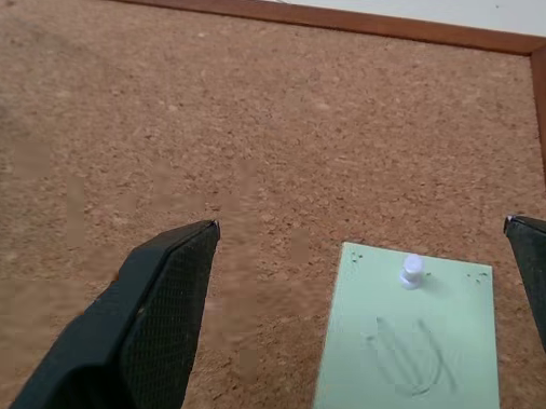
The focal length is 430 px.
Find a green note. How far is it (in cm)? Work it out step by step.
Location: (410, 372)
Edges: (324, 347), (495, 347)
Apparent size = 495 - 324 = 171 px
Real size ≈ 5.1 cm
Distance = focal length × real size / apparent size = 430 × 5.1 / 171 = 12.8 cm
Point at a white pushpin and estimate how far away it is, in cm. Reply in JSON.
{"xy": [412, 271], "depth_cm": 13.4}
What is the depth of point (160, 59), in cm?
20.9
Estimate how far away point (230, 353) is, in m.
0.123
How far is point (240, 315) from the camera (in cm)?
13.0
